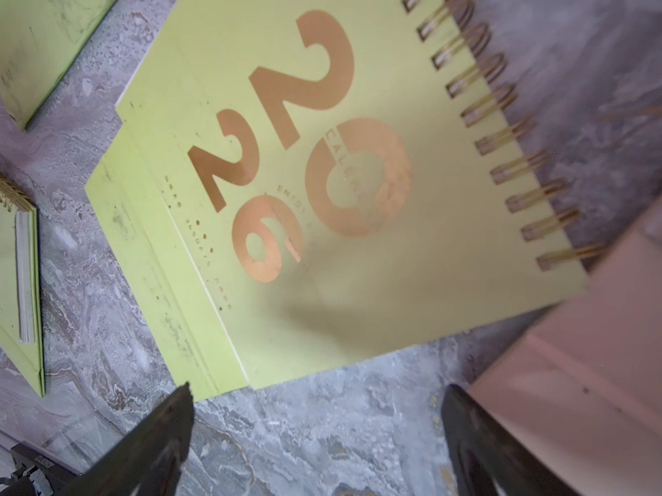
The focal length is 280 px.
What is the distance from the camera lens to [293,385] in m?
0.143

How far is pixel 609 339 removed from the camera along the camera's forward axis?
0.283 ft

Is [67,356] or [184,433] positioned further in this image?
[67,356]

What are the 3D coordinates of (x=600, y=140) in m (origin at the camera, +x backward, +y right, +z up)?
(-0.082, 0.074, 0.028)

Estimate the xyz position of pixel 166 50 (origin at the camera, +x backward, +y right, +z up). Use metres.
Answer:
(-0.114, -0.071, 0.079)

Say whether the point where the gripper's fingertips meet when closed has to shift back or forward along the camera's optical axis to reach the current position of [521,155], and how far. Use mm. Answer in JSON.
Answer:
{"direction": "back", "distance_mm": 17}

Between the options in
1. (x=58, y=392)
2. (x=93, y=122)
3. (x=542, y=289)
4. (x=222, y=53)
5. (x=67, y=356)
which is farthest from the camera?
(x=58, y=392)

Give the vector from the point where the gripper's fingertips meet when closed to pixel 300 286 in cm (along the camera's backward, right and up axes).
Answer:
(-2.0, -0.7, 3.4)

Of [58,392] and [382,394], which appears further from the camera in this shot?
[58,392]

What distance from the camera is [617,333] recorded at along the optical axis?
0.085 meters

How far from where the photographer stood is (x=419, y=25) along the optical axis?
0.081 metres

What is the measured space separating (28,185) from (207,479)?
0.867 feet

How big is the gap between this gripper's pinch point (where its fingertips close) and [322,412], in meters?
0.050

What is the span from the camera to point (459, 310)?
94 millimetres

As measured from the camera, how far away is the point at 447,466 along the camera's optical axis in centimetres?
11.8

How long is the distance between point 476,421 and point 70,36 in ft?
0.874

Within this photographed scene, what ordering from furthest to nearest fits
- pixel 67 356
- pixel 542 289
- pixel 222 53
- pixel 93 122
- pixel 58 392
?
pixel 58 392
pixel 67 356
pixel 93 122
pixel 222 53
pixel 542 289

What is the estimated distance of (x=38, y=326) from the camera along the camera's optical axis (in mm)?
254

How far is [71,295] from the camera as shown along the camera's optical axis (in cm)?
22.3

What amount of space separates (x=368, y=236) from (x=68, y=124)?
0.735 ft

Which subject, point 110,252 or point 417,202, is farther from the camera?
point 110,252

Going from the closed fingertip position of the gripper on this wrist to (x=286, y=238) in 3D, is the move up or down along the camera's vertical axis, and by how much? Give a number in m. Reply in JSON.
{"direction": "up", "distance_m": 0.053}

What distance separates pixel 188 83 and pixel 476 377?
16.0 cm

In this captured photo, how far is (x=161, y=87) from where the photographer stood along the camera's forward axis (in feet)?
0.395

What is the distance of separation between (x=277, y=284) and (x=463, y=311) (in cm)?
7.2

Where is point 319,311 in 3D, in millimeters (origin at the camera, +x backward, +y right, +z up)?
(-114, -5, -24)

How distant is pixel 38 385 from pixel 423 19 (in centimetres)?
44.1
